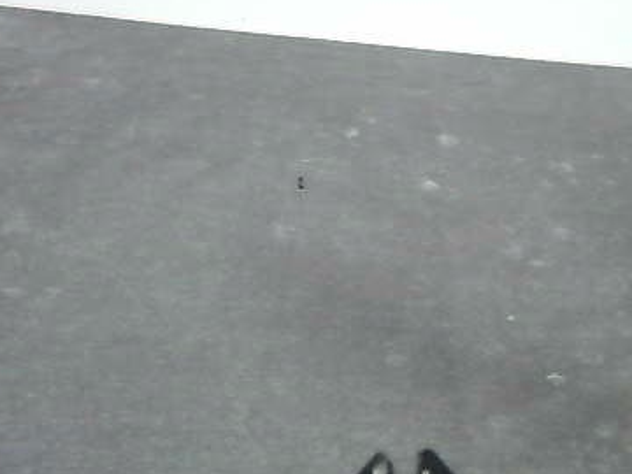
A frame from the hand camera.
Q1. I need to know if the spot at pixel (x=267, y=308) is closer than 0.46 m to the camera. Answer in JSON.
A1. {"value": true}

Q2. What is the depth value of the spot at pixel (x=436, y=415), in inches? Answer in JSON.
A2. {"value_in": 11.9}

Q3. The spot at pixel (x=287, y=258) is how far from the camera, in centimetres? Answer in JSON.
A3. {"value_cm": 39.5}

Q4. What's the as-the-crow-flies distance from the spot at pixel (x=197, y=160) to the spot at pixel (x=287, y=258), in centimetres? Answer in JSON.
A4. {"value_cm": 11.8}

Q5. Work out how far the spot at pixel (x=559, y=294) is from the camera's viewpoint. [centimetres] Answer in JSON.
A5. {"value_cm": 37.9}

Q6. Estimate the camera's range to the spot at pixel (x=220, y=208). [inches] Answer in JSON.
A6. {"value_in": 17.1}

